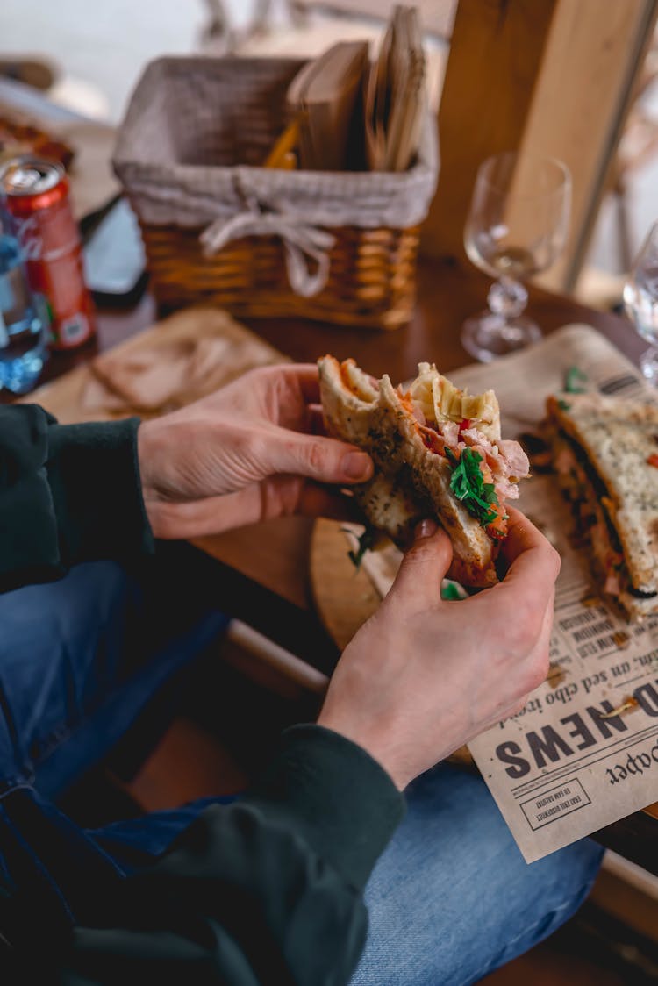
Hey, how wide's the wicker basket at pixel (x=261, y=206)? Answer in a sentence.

The wicker basket at pixel (x=261, y=206) has a width of 27.2 cm.

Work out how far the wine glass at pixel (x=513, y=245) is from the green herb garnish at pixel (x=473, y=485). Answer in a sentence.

The 3D distance between the wine glass at pixel (x=513, y=245) and the green herb garnish at pixel (x=473, y=485) comes to 34.7 cm.

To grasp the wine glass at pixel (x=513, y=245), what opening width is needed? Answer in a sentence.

The span of the wine glass at pixel (x=513, y=245) from edge to edge is 7.8 cm.

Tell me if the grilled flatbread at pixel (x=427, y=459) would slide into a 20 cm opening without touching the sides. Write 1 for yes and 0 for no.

1

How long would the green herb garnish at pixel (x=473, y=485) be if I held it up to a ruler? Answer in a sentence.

Based on the photo, the length of the green herb garnish at pixel (x=473, y=485) is estimated at 5.0 cm.

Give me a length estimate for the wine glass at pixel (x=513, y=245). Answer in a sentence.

The true length of the wine glass at pixel (x=513, y=245), not its pixel size, is 16.8 cm.

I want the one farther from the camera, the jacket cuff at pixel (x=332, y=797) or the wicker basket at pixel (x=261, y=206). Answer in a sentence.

Between the jacket cuff at pixel (x=332, y=797) and the wicker basket at pixel (x=261, y=206), the more distant from the lens is the wicker basket.

